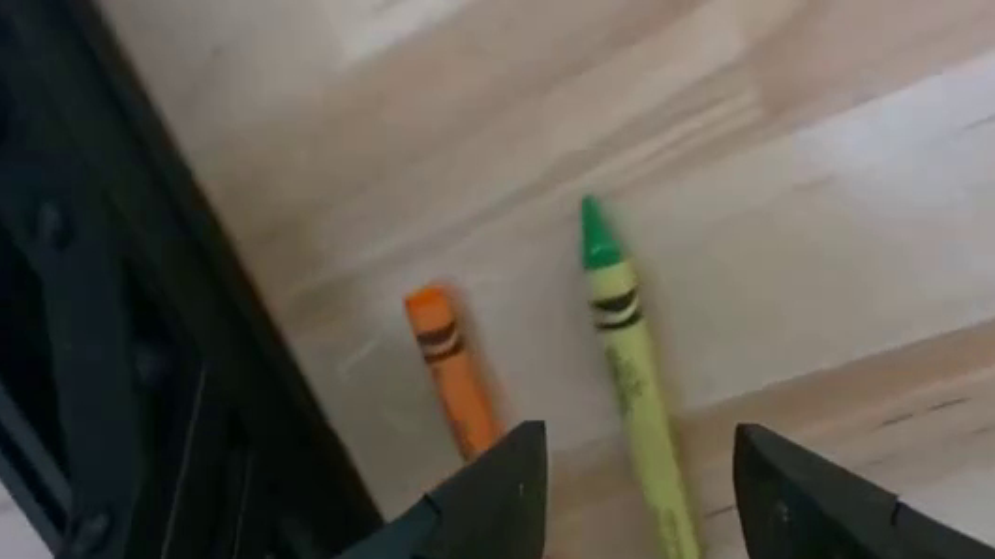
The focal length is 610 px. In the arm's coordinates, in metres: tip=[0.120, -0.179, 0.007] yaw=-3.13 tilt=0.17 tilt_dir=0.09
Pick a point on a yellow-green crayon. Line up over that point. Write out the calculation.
Yellow-green crayon: at (635, 404)
Spot straight below the gripper: (649, 416)
Error right in the image ≈ -0.003 m
Error up in the image ≈ 0.002 m
Image right, in the arm's axes = (cos(yaw), sin(yaw)) = (cos(-3.13), sin(-3.13)) = (-1.000, -0.012)
Image up, in the arm's axes = (-sin(yaw), cos(yaw)) = (0.012, -1.000)
Move = error right · image right + error up · image up = -0.003 · (-1.000, -0.012) + 0.002 · (0.012, -1.000) = (0.003, -0.002) m
Target = tip + move = (0.120, -0.179) + (0.003, -0.002) = (0.123, -0.181) m
Length of the move = √(0.003² + (-0.002)²) = 0.004 m
Lined up before moving (within 0.02 m)? 0.004 < 0.02, so yes
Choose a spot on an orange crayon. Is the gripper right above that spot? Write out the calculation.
Orange crayon: at (451, 364)
Spot straight below the gripper: (649, 416)
Error right in the image ≈ -0.041 m
Error up in the image ≈ 0.008 m
Image right, in the arm's axes = (cos(yaw), sin(yaw)) = (cos(-3.13), sin(-3.13)) = (-1.000, -0.012)
Image up, in the arm's axes = (-sin(yaw), cos(yaw)) = (0.012, -1.000)
Move = error right · image right + error up · image up = -0.041 · (-1.000, -0.012) + 0.008 · (0.012, -1.000) = (0.041, -0.008) m
Target = tip + move = (0.120, -0.179) + (0.041, -0.008) = (0.161, -0.187) m
Length of the move = √(0.041² + (-0.008)²) = 0.042 m
Lined up (within 0.02 m)? 0.042 ≥ 0.02, so no
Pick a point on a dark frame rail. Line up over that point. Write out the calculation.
Dark frame rail: at (113, 376)
Spot straight below the gripper: (649, 416)
Error right in the image ≈ -0.093 m
Error up in the image ≈ 0.014 m
Image right, in the arm's axes = (cos(yaw), sin(yaw)) = (cos(-3.13), sin(-3.13)) = (-1.000, -0.012)
Image up, in the arm's axes = (-sin(yaw), cos(yaw)) = (0.012, -1.000)
Move = error right · image right + error up · image up = -0.093 · (-1.000, -0.012) + 0.014 · (0.012, -1.000) = (0.093, -0.013) m
Target = tip + move = (0.120, -0.179) + (0.093, -0.013) = (0.213, -0.192) m
Length of the move = √(0.093² + (-0.013)²) = 0.094 m
Lined up before moving (within 0.02 m)? 0.094 ≥ 0.02, so no
